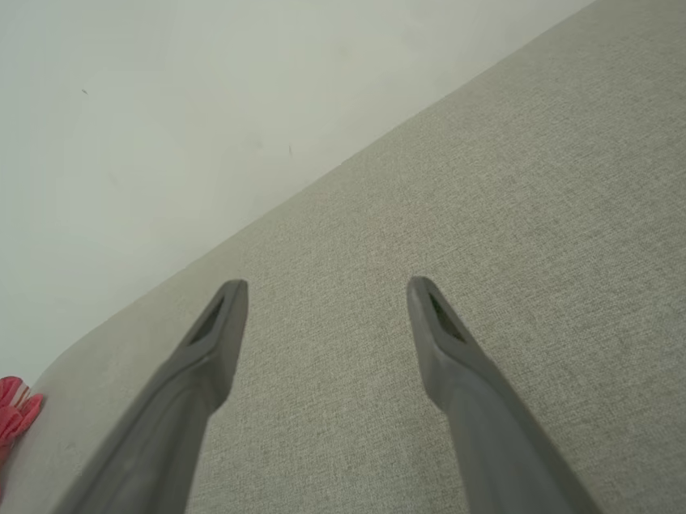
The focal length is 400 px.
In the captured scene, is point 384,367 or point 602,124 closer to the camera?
point 384,367

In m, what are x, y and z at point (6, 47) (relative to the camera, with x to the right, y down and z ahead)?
(-0.475, -0.297, 0.551)

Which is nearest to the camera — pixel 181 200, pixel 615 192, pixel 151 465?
pixel 151 465

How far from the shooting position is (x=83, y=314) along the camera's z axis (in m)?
0.830

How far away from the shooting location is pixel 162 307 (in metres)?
0.460

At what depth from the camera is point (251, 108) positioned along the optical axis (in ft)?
2.002

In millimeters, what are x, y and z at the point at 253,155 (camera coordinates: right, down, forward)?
(-144, -164, 652)

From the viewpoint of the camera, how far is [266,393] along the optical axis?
255mm

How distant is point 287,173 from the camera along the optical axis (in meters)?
0.671

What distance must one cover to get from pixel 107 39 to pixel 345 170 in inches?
16.02

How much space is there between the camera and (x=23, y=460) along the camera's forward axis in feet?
1.337

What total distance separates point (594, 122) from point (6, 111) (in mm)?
773

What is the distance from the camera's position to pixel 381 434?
0.638 feet

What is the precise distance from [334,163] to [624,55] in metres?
0.430

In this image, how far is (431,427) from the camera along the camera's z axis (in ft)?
0.599

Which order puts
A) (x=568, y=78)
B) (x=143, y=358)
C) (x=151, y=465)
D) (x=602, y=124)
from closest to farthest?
(x=151, y=465) → (x=602, y=124) → (x=568, y=78) → (x=143, y=358)

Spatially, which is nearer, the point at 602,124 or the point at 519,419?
the point at 519,419

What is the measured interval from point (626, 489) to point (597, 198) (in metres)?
0.144

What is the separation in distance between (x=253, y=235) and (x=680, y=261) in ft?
1.259

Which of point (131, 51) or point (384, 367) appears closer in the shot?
point (384, 367)

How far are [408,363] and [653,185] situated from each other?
0.505ft

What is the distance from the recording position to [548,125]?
0.277m

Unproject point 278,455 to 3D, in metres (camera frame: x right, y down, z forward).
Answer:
(-0.037, 0.114, 0.220)
